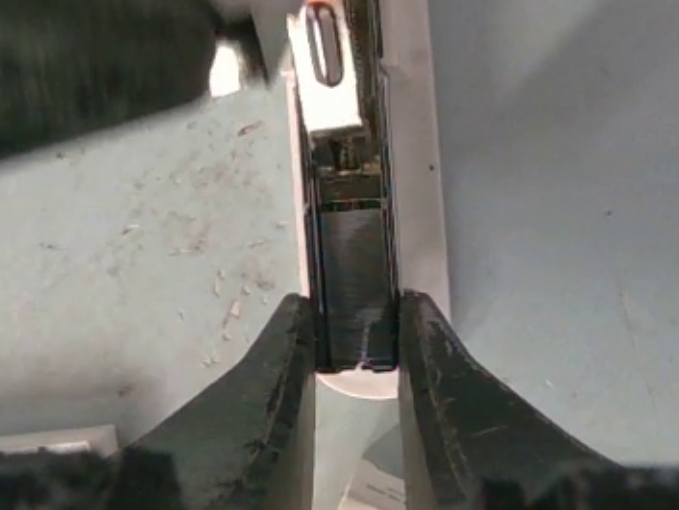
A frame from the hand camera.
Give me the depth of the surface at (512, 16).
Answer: 0.168m
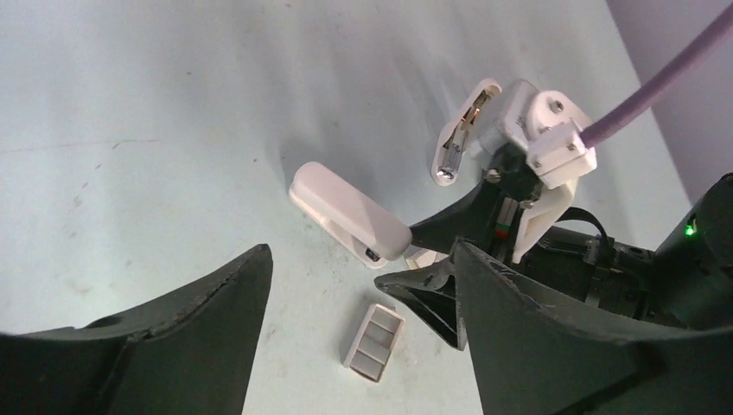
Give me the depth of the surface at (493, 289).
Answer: 0.107m
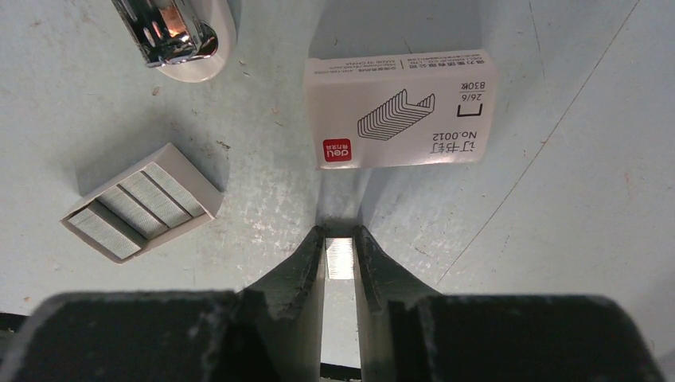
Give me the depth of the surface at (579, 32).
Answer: 0.100m
